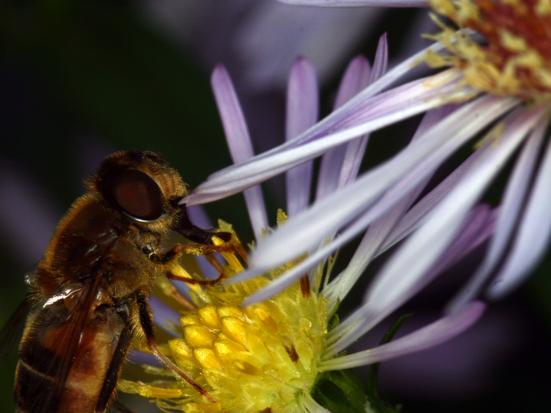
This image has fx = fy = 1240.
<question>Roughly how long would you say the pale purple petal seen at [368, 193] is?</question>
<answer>It's about 1.2 centimetres long.</answer>
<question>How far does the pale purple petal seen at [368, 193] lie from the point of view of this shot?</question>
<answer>It's about 4.7 centimetres away.</answer>
